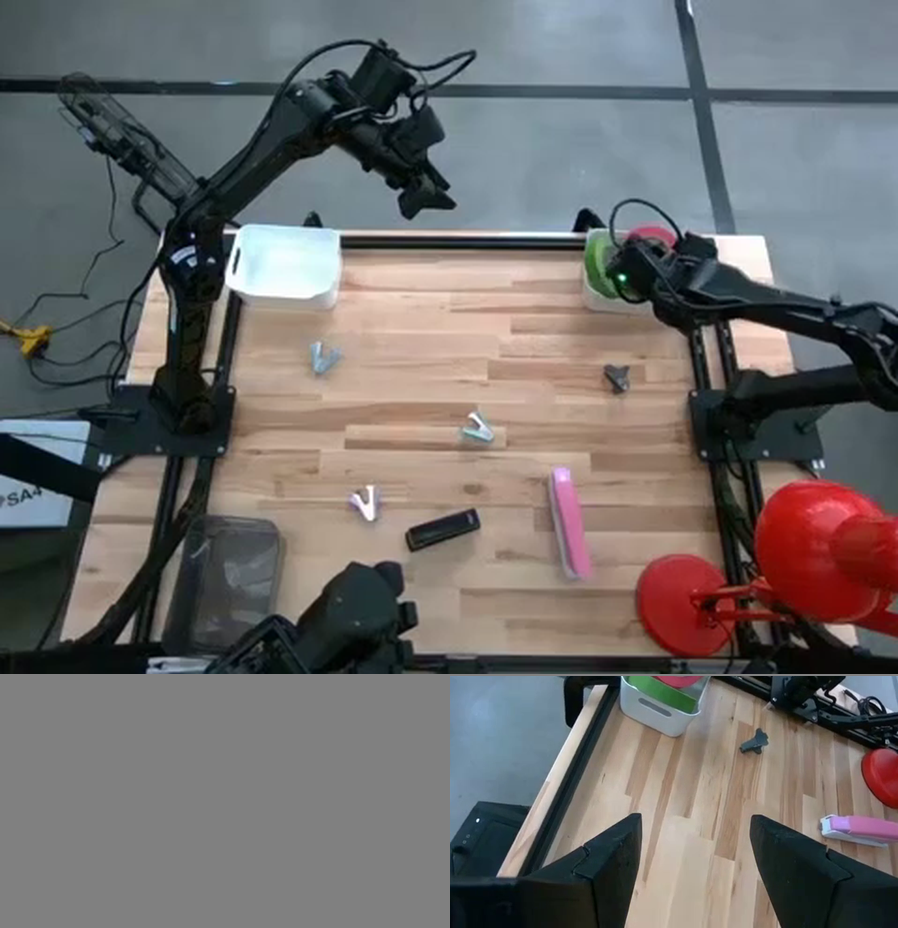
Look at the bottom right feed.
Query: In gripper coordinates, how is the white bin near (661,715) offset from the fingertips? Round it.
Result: left: 4 cm / up: 2 cm / forward: 36 cm
